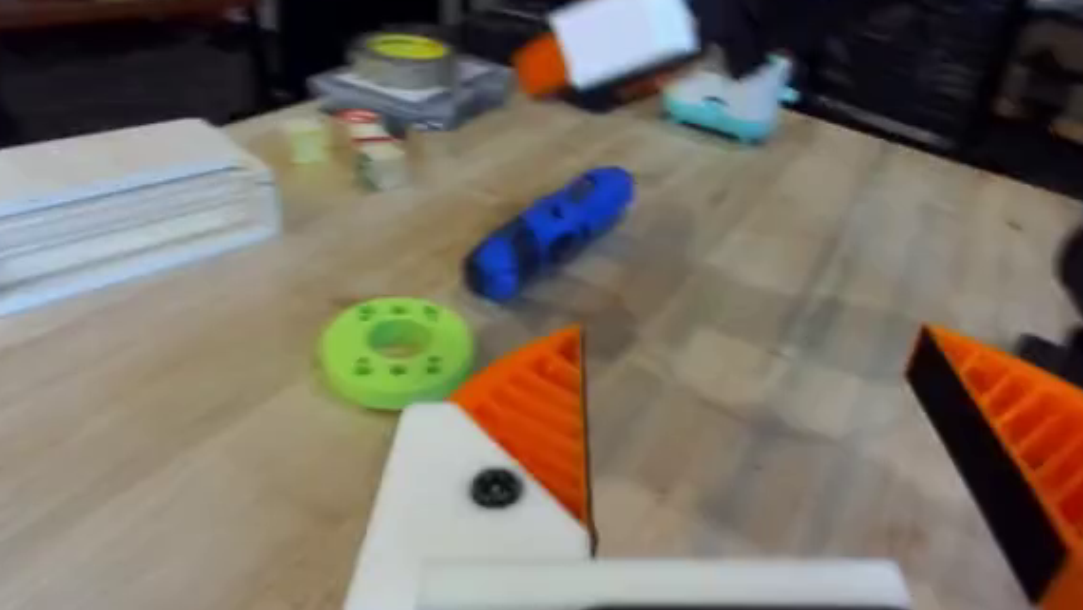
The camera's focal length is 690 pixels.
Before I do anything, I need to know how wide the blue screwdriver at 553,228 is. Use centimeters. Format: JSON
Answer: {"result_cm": 5.1}
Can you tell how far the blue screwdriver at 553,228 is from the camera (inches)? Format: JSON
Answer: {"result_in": 20.2}
